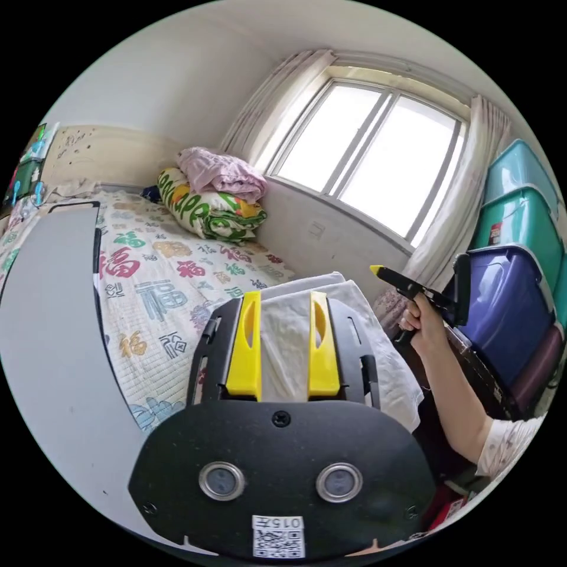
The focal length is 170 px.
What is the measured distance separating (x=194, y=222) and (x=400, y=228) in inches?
79.82

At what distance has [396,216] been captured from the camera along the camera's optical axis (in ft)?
4.748

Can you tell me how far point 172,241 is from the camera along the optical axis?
1.080 meters

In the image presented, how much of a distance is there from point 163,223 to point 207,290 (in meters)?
1.051

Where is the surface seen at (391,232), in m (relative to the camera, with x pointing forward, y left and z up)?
(1.355, -1.027, 0.554)

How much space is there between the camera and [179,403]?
0.352 meters

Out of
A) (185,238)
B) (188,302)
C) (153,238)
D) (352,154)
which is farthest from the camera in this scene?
(352,154)

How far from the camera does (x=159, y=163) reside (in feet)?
5.305

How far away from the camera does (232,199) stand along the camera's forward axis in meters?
1.443

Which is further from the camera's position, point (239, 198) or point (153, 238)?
point (239, 198)

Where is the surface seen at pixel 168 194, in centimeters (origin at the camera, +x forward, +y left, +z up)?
(140.3, 132.2, 107.9)

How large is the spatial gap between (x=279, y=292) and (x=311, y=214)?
139.2 centimetres

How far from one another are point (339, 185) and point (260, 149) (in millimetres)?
1156

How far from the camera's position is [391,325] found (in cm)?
109.2

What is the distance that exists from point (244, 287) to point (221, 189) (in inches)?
39.53

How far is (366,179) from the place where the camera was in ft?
4.996

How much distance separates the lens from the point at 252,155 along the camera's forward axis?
1727 mm

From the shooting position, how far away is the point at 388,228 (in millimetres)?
1517

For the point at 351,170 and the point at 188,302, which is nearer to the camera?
the point at 188,302

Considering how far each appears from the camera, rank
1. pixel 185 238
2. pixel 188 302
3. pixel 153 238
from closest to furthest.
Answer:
pixel 188 302 → pixel 153 238 → pixel 185 238

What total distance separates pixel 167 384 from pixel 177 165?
8.915 ft

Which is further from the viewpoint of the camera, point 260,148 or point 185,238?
point 260,148

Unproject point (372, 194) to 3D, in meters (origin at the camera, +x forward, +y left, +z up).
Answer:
(1.527, -0.981, 1.072)
